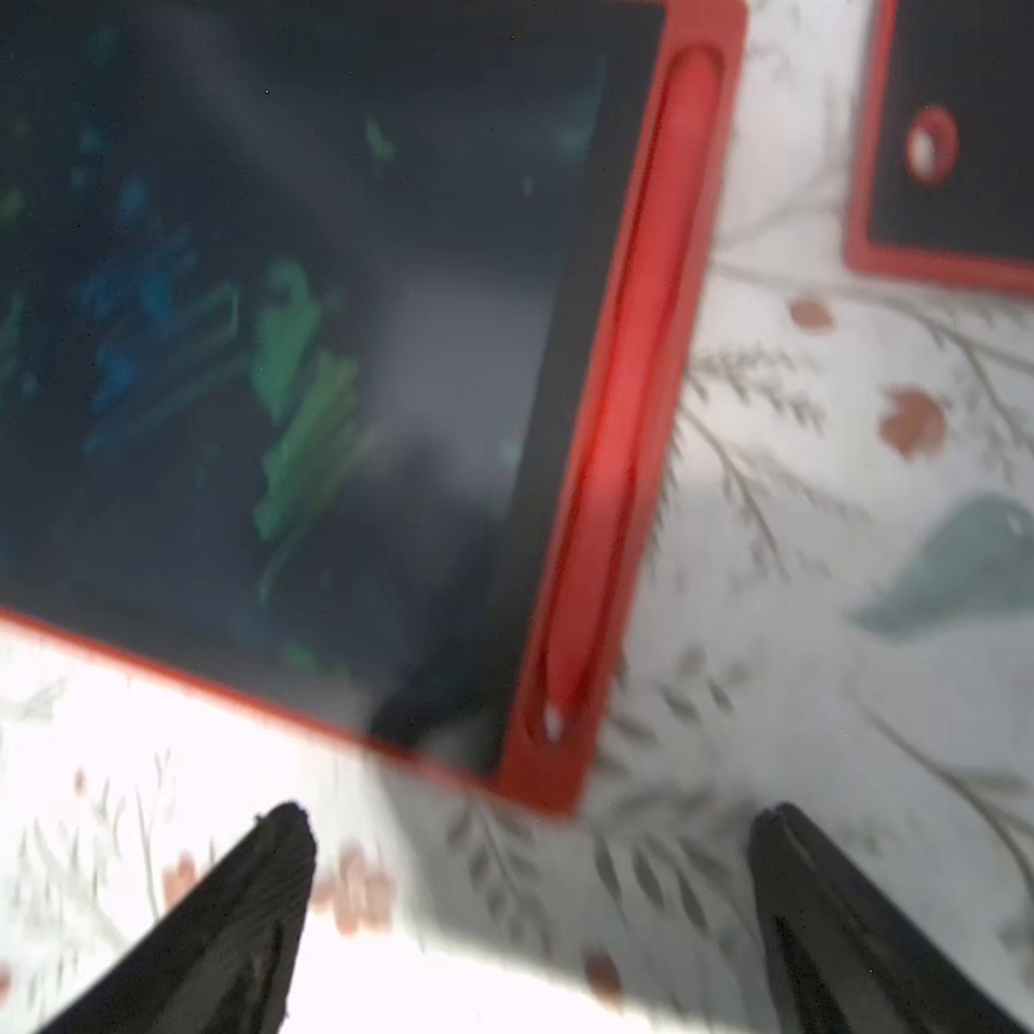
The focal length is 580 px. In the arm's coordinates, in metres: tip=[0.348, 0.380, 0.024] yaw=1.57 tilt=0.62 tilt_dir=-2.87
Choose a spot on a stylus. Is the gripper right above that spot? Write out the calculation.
Stylus: pixel (633, 357)
Where the gripper would land: (551, 825)
Error right in the image: about 0.015 m
Error up in the image: about 0.076 m
Image right, in the arm's axes = (cos(yaw), sin(yaw)) = (cos(1.57), sin(1.57)) = (0.001, 1.000)
Image up, in the arm's axes = (-sin(yaw), cos(yaw)) = (-1.000, 0.001)
Move = error right * image right + error up * image up = 0.015 * (0.001, 1.000) + 0.076 * (-1.000, 0.001) = (-0.076, 0.015) m
New position = tip + move = (0.348, 0.380) + (-0.076, 0.015) = (0.272, 0.395) m
Distance to move = sqrt((-0.076)^2 + 0.015^2) = 0.077 m
Lined up (within 0.02 m)? 0.077 >= 0.02, so no
